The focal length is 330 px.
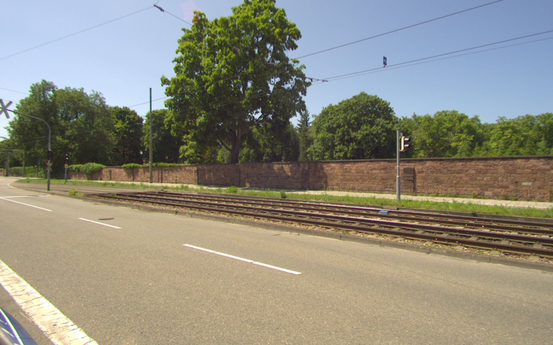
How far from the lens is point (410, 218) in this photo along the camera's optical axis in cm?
1263

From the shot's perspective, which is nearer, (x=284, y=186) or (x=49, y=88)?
(x=284, y=186)

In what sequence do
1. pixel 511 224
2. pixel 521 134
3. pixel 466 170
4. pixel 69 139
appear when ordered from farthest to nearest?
pixel 521 134, pixel 69 139, pixel 466 170, pixel 511 224

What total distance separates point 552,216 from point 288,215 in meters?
8.64

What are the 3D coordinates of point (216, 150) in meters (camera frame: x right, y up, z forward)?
(-5.29, 1.93, 28.84)

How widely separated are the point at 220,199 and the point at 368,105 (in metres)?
49.6

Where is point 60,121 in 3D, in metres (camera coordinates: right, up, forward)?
(-40.50, 9.34, 60.37)

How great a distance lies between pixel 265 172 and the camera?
26.4 metres

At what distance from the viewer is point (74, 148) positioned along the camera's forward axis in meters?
59.7

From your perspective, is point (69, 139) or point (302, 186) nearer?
point (302, 186)

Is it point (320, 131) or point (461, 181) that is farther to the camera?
point (320, 131)

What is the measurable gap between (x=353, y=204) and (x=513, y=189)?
7.89 m

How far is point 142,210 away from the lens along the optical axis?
14033 millimetres

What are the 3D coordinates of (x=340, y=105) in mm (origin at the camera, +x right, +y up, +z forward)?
(13455, 13731, 68315)

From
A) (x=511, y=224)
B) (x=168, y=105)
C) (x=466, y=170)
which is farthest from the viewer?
(x=168, y=105)

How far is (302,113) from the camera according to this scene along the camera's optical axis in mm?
28841

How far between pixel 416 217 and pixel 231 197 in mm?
11346

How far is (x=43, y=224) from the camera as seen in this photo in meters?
9.98

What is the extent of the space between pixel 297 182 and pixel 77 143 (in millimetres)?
53899

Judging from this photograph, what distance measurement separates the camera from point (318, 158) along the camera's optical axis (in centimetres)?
6799

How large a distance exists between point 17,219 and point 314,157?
2330 inches

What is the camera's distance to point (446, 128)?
75934mm

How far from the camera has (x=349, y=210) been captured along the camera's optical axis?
14.3 metres
